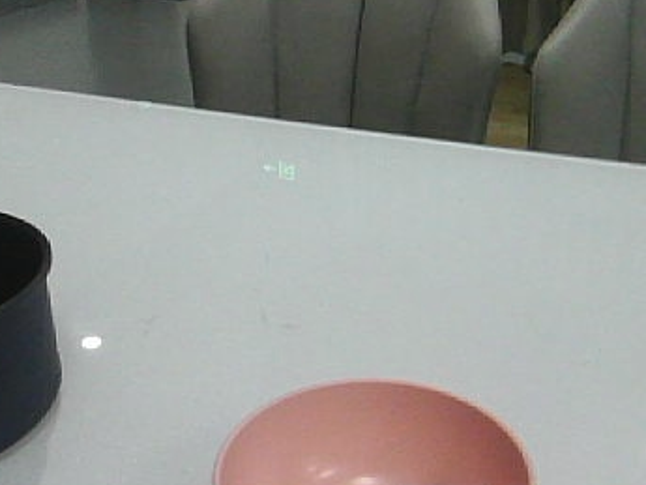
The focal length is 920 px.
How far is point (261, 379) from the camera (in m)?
0.546
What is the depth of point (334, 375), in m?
0.552
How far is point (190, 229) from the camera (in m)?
0.731
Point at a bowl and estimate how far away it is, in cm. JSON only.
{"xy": [364, 440], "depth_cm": 44.0}
